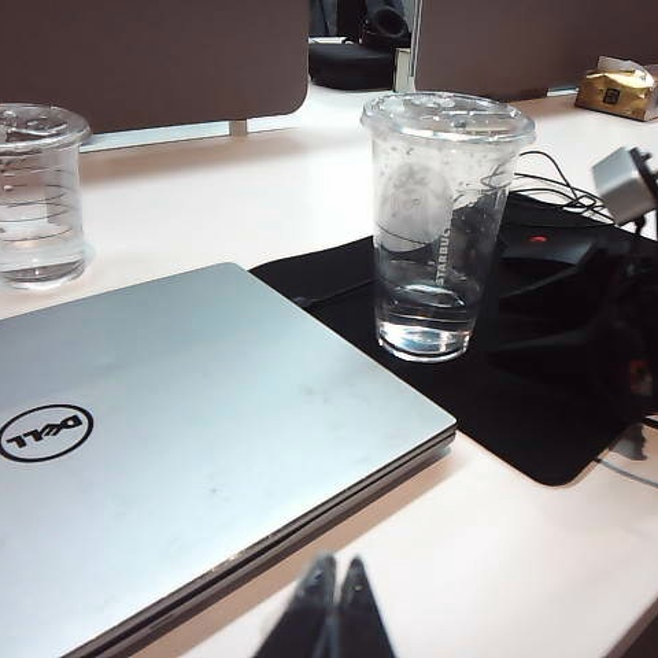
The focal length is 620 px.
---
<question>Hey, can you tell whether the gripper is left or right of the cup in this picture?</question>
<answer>left</answer>
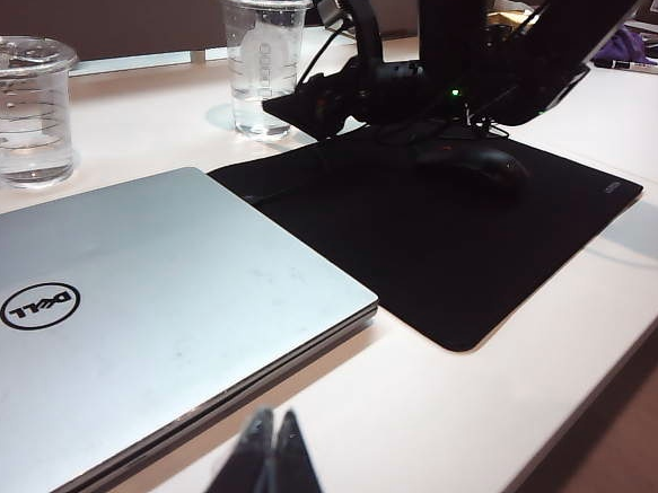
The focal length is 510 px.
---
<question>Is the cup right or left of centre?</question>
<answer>left</answer>
